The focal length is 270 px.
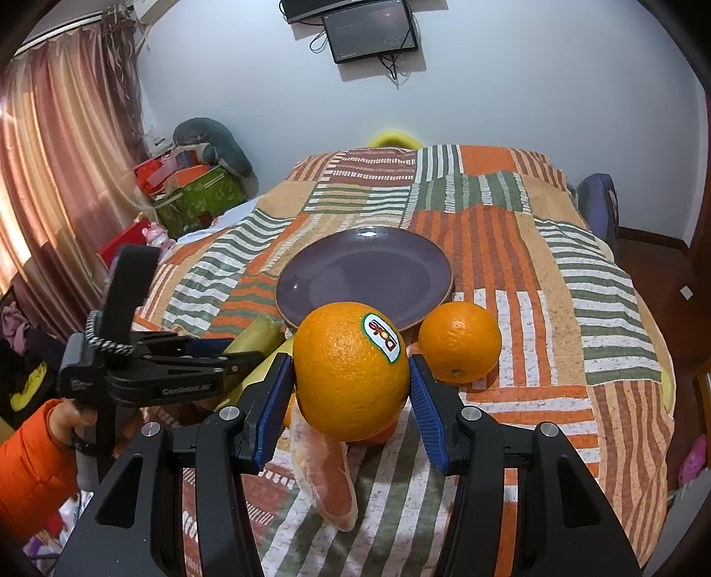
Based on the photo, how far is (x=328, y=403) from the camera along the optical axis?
97mm

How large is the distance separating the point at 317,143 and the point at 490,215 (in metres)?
1.246

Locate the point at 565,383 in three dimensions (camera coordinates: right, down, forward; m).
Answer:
(0.181, 0.074, 0.167)

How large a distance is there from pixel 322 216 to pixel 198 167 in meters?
1.307

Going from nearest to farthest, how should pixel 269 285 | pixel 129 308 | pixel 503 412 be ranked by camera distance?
1. pixel 129 308
2. pixel 503 412
3. pixel 269 285

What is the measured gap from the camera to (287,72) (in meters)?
1.052

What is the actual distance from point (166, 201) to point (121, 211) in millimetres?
373

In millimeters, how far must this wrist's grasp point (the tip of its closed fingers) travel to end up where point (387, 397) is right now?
35

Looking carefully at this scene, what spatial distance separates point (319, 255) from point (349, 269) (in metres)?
0.048

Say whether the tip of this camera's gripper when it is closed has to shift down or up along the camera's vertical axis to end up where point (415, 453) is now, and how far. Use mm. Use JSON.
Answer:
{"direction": "down", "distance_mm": 74}

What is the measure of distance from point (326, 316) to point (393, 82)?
1334mm

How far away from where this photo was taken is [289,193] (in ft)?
1.794

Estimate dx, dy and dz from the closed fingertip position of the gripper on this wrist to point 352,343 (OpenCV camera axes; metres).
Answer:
(0.001, -0.018, -0.028)

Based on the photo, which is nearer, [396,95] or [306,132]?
[396,95]

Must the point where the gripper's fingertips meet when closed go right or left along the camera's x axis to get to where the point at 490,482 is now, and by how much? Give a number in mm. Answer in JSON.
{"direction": "right", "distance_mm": 32}

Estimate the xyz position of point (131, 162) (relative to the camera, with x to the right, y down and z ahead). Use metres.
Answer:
(-1.502, -0.920, 1.307)

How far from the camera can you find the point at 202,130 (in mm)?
1235

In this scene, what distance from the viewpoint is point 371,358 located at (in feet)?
0.322

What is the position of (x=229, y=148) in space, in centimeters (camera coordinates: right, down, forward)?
(-69.1, -85.4, 134.5)

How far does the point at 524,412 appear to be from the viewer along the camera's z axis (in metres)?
0.162

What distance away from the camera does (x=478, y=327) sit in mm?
174

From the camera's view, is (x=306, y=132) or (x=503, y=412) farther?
(x=306, y=132)

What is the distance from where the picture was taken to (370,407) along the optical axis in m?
0.095

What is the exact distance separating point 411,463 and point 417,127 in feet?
4.429

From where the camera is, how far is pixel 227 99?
121.6cm

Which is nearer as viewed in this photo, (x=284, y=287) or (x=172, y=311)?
(x=284, y=287)

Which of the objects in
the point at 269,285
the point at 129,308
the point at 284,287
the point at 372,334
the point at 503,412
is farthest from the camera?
the point at 269,285
